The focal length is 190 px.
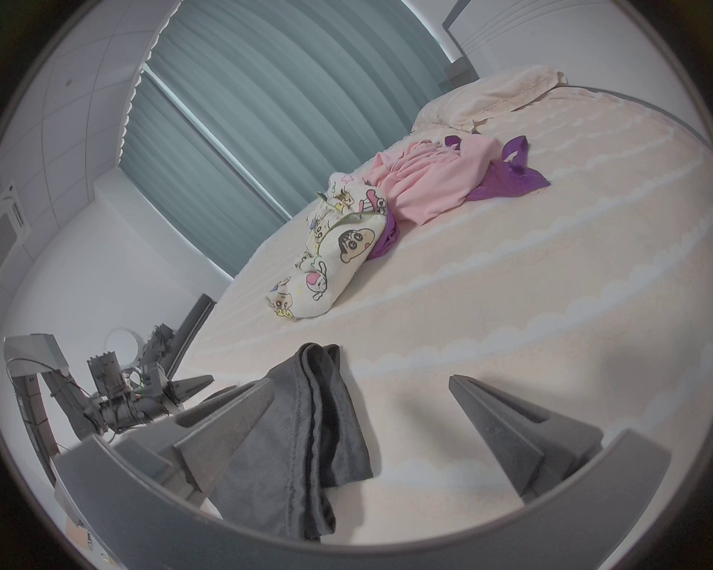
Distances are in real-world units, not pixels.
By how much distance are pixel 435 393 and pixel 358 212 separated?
216 millimetres

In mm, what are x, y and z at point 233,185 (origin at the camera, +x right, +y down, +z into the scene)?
(-1191, -967, 1542)

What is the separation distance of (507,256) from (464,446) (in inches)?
5.69

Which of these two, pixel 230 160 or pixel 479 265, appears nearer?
pixel 479 265

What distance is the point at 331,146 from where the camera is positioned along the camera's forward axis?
125.0 cm

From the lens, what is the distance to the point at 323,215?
33.1cm

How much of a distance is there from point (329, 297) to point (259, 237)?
211.1cm

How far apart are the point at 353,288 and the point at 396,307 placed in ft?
0.267

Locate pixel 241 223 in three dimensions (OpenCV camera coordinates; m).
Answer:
(-1.248, -0.678, 1.866)

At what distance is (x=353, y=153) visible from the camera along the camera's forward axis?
127.5 cm

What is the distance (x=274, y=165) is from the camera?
1.394m

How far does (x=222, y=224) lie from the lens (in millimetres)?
1892

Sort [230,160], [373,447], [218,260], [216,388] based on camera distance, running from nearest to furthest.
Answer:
[373,447] < [216,388] < [230,160] < [218,260]

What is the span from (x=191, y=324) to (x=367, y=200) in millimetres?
2722

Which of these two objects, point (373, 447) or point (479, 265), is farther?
point (479, 265)

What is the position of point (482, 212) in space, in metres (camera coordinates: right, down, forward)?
(0.144, -0.084, 0.187)

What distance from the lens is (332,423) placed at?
4.86 inches

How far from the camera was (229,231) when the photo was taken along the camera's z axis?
196.0 centimetres

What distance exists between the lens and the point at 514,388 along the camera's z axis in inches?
3.24

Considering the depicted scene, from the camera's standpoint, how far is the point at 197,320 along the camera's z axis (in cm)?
198.9

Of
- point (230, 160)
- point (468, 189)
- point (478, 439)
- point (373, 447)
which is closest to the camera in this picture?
point (478, 439)

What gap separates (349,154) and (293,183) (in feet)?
1.771

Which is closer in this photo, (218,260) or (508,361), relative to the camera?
(508,361)
